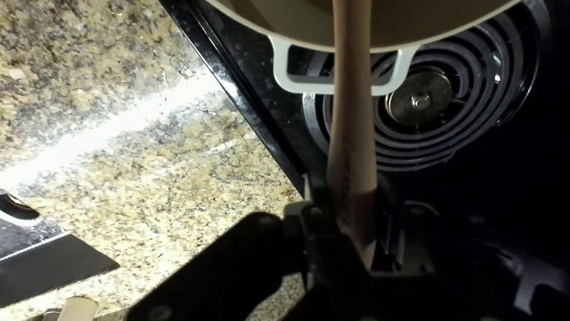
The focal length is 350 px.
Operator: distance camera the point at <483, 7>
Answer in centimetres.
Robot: 18.8 cm
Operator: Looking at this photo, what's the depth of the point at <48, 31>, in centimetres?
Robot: 35.1 cm
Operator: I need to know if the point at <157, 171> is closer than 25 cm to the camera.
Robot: No
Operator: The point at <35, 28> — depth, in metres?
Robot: 0.348 m
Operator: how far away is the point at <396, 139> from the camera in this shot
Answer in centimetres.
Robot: 37.3 cm
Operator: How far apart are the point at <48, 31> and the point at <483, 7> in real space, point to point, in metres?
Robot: 0.382 m
